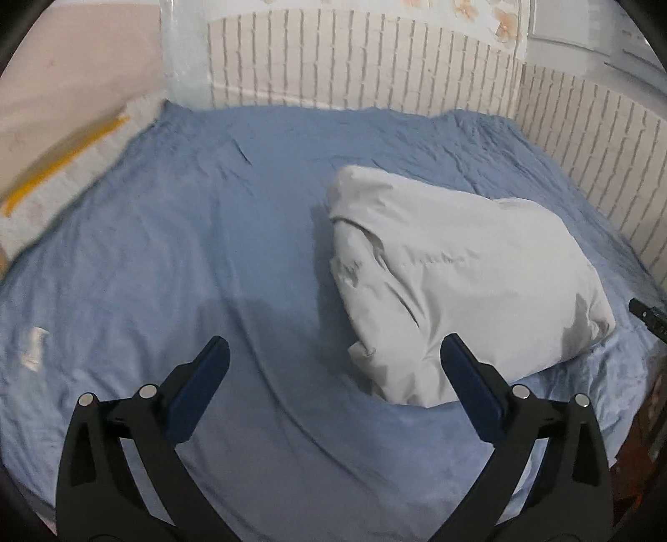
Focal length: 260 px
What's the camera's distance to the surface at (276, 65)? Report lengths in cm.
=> 74.8 cm
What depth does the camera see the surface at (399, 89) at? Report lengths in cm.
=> 85.7 cm
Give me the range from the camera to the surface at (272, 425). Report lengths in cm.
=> 20.0 cm
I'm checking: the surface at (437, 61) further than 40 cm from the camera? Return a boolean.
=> true
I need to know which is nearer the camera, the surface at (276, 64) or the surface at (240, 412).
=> the surface at (240, 412)
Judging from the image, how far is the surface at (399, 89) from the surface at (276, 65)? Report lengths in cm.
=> 51.6 cm
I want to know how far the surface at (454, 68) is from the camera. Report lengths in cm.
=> 76.5 cm
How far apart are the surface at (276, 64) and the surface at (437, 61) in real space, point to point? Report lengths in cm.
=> 67.2 cm
